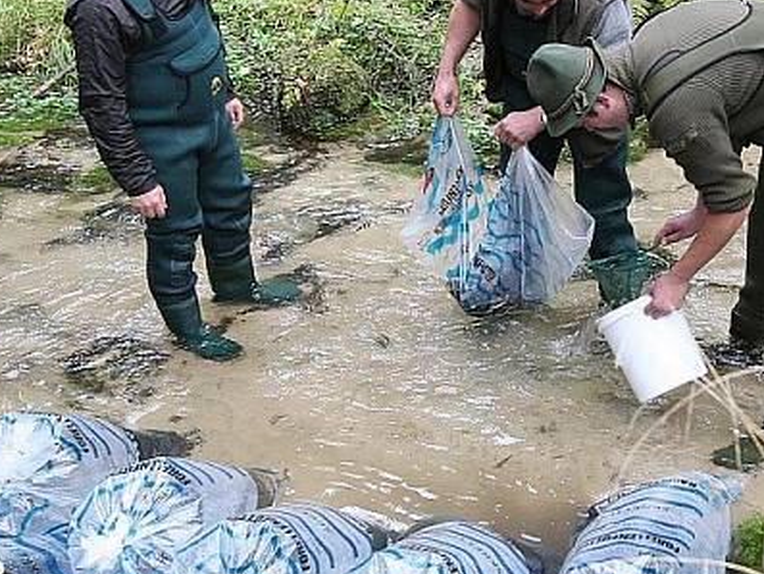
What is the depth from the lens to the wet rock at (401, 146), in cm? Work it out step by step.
Edges: (364, 156), (428, 143)
True size parallel to the image plane ~ 35.3 cm
Apparent size = sqrt((428 - 364)**2 + (156 - 143)**2) = 65 px
Focal length ~ 1290 px
Depth = focal length * true size / apparent size = 1290 * 35.3 / 65 = 700.6 cm
